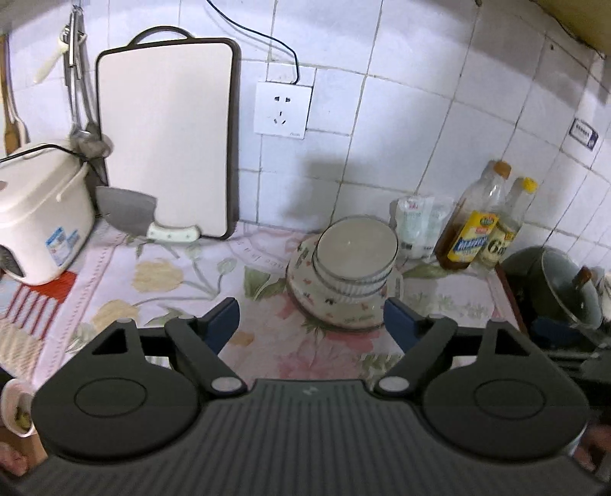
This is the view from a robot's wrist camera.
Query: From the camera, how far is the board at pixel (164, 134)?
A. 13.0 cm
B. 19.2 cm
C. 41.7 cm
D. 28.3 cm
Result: C. 41.7 cm
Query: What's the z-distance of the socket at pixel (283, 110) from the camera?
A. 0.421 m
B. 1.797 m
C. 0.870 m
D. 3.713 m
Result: A. 0.421 m
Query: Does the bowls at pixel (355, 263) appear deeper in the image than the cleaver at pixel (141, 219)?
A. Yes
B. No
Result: B. No
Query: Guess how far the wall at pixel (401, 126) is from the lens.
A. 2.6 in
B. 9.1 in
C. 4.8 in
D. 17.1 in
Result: D. 17.1 in
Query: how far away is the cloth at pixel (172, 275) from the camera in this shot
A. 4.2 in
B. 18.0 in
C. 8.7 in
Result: B. 18.0 in
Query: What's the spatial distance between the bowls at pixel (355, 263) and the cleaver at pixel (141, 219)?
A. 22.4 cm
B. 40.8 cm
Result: B. 40.8 cm
